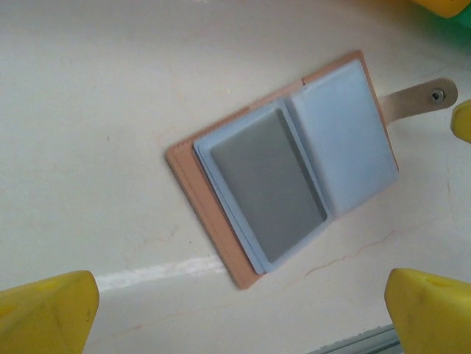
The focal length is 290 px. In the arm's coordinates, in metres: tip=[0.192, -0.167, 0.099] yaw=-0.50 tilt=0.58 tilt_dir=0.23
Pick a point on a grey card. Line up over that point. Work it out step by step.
Grey card: at (268, 184)
Going straight down, the gripper lands at: (176, 226)
Gap right in the picture: about 0.055 m
Gap up in the picture: about 0.023 m
Picture right, in the arm's axes = (cos(yaw), sin(yaw)) = (cos(-0.50), sin(-0.50)) = (0.878, -0.479)
Picture up, in the arm's axes = (-sin(yaw), cos(yaw)) = (0.479, 0.878)
Move = gap right * picture right + gap up * picture up = 0.055 * (0.878, -0.479) + 0.023 * (0.479, 0.878) = (0.059, -0.006) m
New position = tip + move = (0.192, -0.167) + (0.059, -0.006) = (0.251, -0.173) m
Distance to move = sqrt(0.059^2 + (-0.006)^2) = 0.059 m
Lined up before the move (within 0.02 m)? 0.059 >= 0.02, so no
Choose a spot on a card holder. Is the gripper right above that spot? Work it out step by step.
Card holder: at (282, 173)
Going straight down, the gripper lands at: (176, 226)
Gap right in the picture: about 0.065 m
Gap up in the picture: about 0.030 m
Picture right, in the arm's axes = (cos(yaw), sin(yaw)) = (cos(-0.50), sin(-0.50)) = (0.878, -0.479)
Picture up, in the arm's axes = (-sin(yaw), cos(yaw)) = (0.479, 0.878)
Move = gap right * picture right + gap up * picture up = 0.065 * (0.878, -0.479) + 0.030 * (0.479, 0.878) = (0.071, -0.005) m
New position = tip + move = (0.192, -0.167) + (0.071, -0.005) = (0.263, -0.172) m
Distance to move = sqrt(0.071^2 + (-0.005)^2) = 0.071 m
Lined up (within 0.02 m)? 0.071 >= 0.02, so no
